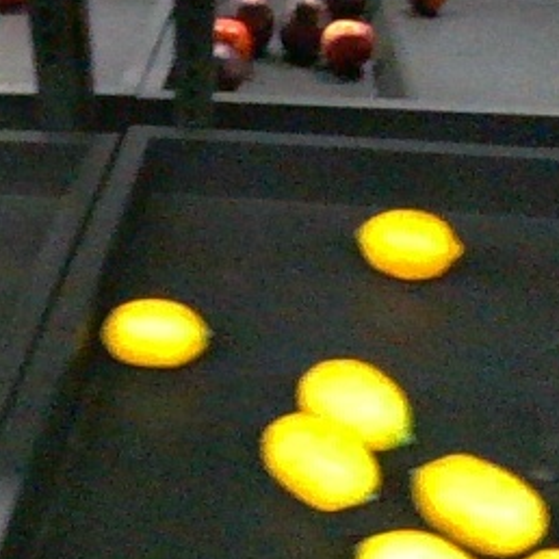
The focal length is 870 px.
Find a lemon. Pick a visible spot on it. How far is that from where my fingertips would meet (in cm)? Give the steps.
Where the fingertips would meet: at (239, 473), depth ≈ 10.0 cm
Lemon: at (154, 330), depth ≈ 71.0 cm
Forward = object depth - fingertip depth = 71.0 - 10.0 = 61.0 cm
Right of the fingertips ≈ -2.1 cm
Down from the fingertips ≈ 1.9 cm
Total distance = sqrt(forward^2 + right^2 + down^2) = sqrt(61.0^2 + (-2.1)^2 + 1.9^2) = 61.1 cm
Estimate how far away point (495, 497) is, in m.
0.543
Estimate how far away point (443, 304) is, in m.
0.786
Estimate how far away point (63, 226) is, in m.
0.786
